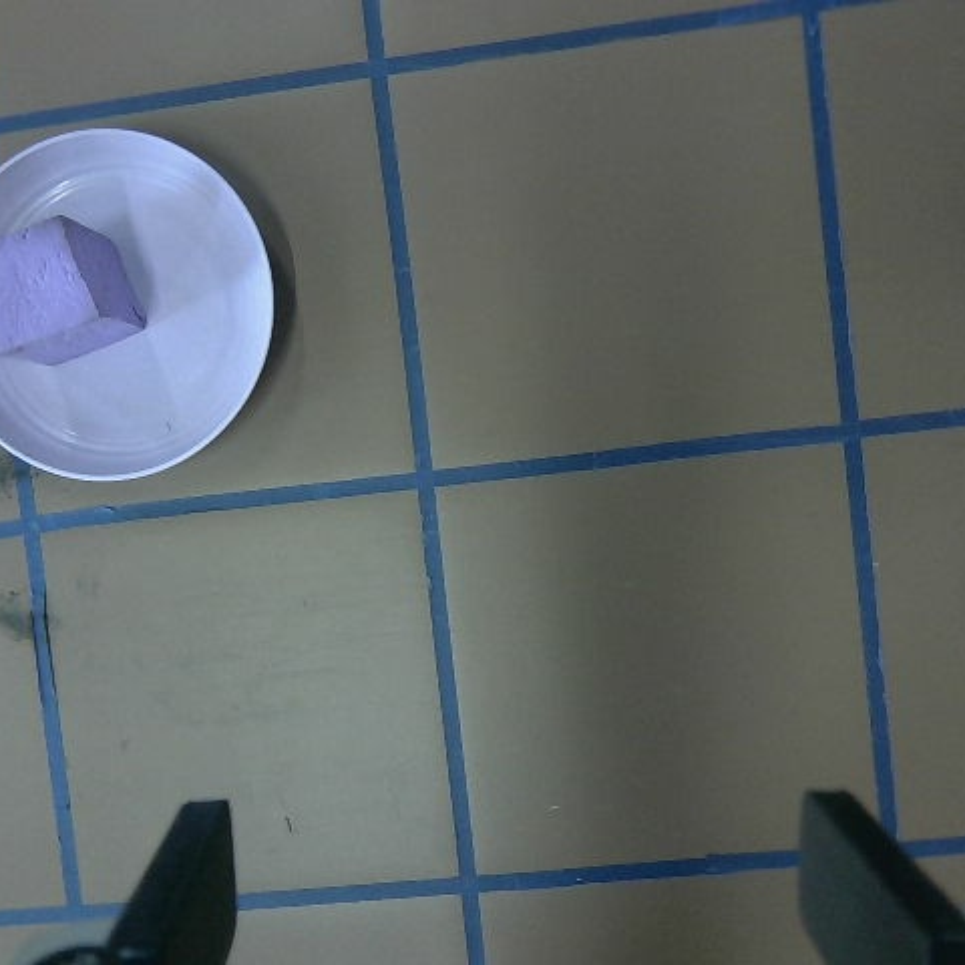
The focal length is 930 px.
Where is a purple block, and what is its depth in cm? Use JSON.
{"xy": [51, 292], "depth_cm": 49.0}
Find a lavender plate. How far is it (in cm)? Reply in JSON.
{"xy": [200, 272], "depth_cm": 54.3}
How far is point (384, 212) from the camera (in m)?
0.538
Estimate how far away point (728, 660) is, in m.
0.528
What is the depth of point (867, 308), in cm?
51.8
